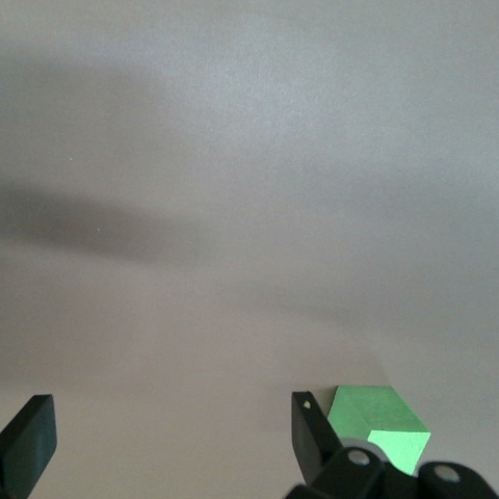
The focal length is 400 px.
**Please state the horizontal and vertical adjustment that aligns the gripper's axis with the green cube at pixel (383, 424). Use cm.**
Go 17.2 cm to the right and 11.4 cm down.

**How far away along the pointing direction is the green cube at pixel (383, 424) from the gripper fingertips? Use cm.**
Approx. 17.3 cm.

